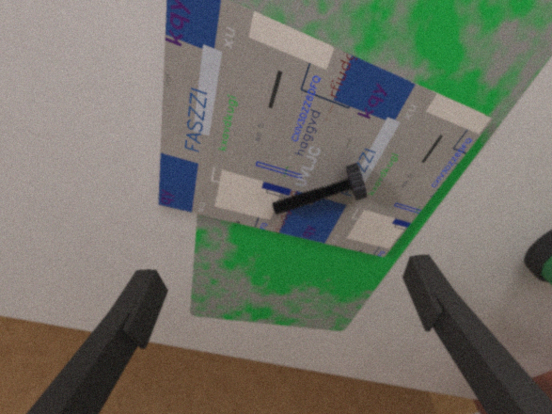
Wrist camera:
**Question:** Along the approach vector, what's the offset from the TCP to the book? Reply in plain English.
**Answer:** For the fingertips to be even with the book, the arm must advance 12.3cm.

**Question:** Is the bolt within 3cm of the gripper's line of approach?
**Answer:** No.

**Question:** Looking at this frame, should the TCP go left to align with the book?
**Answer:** No.

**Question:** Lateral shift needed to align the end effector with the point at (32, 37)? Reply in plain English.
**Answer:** In the left-right direction, the point at (32, 37) is displaced from the claw by 15.0cm to the left.

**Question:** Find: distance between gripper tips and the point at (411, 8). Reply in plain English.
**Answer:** The gap between the jaw tips and the point at (411, 8) is about 17.8cm.

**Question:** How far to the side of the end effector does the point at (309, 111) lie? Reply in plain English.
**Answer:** Compared with the fingertips, the point at (309, 111) sits off to the side by 1.9cm to the right.

